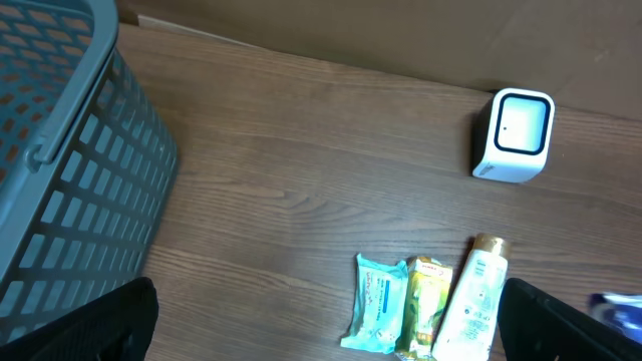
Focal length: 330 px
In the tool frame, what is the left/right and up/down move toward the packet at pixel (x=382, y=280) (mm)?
The gripper should go 83 millimetres right and 245 millimetres down.
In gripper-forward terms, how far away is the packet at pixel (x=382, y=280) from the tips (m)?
0.271 metres more.
